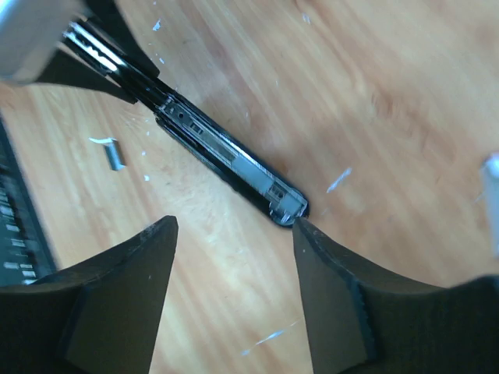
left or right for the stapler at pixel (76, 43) left
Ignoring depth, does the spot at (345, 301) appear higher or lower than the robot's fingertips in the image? lower
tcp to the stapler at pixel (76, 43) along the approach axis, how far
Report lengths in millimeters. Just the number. 134
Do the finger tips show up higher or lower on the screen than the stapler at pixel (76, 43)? lower
